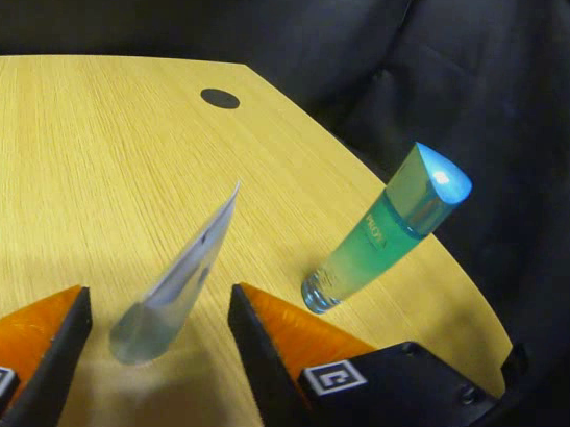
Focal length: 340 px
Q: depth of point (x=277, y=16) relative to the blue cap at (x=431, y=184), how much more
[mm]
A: about 336 millimeters
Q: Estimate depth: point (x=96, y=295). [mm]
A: about 162 millimeters
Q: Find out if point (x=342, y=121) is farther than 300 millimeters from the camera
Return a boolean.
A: true
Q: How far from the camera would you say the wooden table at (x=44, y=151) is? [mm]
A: about 211 millimeters
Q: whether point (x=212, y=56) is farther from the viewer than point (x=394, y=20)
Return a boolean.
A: false
